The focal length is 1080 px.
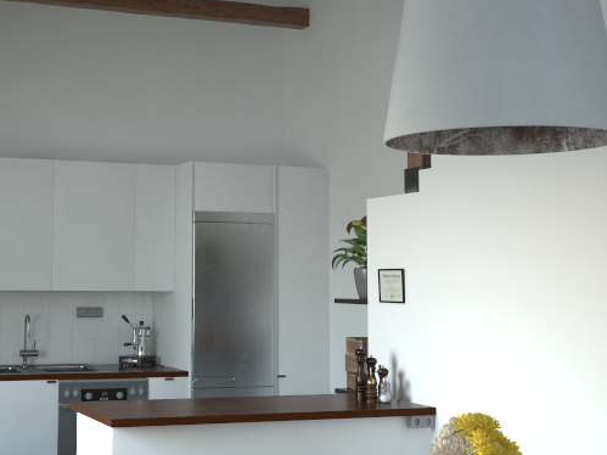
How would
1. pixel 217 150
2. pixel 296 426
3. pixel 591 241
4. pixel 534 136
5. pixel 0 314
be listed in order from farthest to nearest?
pixel 217 150 > pixel 0 314 > pixel 296 426 > pixel 591 241 > pixel 534 136

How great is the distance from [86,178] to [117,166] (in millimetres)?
241

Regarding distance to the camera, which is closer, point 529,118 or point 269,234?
point 529,118

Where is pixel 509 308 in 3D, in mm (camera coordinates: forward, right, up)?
(5014, 914, -360)

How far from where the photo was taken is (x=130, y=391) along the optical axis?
7.19 m

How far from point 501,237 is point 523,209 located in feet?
0.66

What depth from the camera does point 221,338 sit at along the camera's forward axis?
7.49 metres

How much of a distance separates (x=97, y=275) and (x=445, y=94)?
4.81 meters

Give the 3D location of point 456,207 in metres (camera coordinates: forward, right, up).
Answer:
(5.39, 0.74, 0.10)

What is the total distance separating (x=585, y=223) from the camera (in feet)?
15.0

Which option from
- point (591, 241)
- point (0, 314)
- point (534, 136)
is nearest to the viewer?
point (534, 136)

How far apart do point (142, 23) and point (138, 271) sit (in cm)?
197

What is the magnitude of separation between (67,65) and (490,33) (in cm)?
539

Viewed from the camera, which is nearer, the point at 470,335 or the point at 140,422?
the point at 140,422

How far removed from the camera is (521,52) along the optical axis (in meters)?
3.00

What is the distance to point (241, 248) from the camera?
7.59 meters

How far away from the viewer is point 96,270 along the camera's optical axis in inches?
293

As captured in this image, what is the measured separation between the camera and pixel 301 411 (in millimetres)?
5204

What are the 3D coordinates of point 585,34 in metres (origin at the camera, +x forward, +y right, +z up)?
(3.08, 0.78, 0.54)

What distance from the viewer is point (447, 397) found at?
5437 millimetres

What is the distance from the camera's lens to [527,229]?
4.91 meters

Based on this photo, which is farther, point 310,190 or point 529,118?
point 310,190

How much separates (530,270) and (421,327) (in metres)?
0.92
